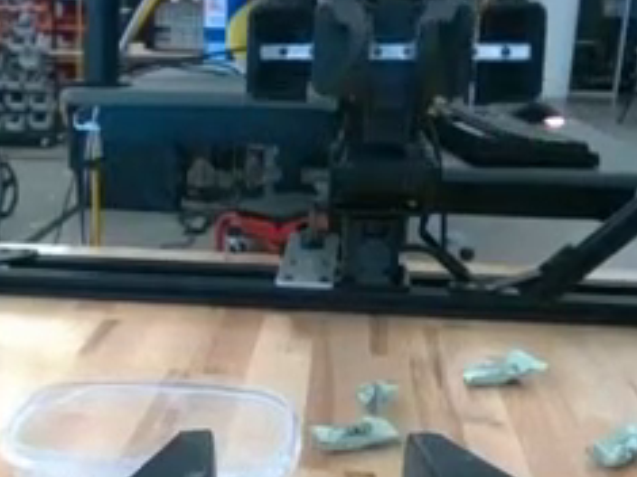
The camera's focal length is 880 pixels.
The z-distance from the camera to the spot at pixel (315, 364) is 18.5 in.
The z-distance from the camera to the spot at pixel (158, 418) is 16.0 in.
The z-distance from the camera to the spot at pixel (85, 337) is 19.2 in.
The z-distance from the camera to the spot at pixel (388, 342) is 19.7 in.
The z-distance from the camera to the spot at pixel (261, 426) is 16.1 in.
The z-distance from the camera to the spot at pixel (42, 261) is 23.7 in.
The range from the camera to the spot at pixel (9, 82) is 139.7 in.
